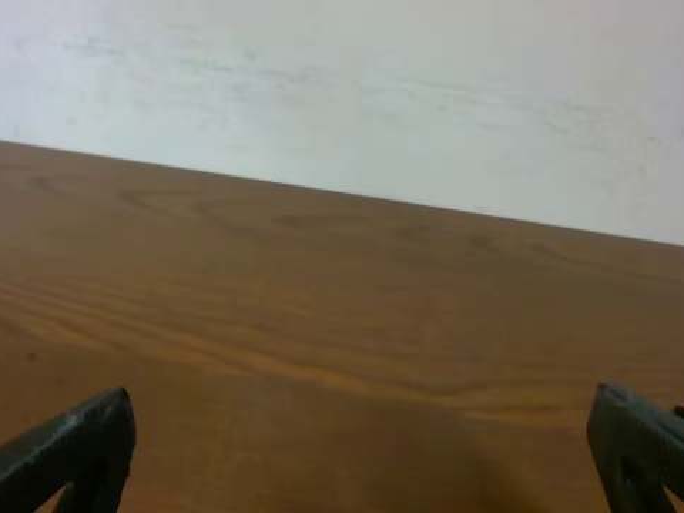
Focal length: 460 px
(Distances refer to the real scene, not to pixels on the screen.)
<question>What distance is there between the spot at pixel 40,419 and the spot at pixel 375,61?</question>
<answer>45.9 centimeters.</answer>
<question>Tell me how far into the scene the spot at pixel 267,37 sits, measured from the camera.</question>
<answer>53.1 centimeters.</answer>
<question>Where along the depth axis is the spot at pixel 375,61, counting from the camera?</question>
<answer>52.6 centimeters.</answer>
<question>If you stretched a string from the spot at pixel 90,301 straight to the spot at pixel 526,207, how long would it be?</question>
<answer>49.7 centimeters.</answer>
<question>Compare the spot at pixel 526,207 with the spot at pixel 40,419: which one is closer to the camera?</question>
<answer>The spot at pixel 40,419.</answer>
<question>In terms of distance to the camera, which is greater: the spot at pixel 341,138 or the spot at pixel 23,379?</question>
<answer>The spot at pixel 341,138.</answer>
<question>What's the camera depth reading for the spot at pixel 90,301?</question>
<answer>37.8 centimeters.</answer>
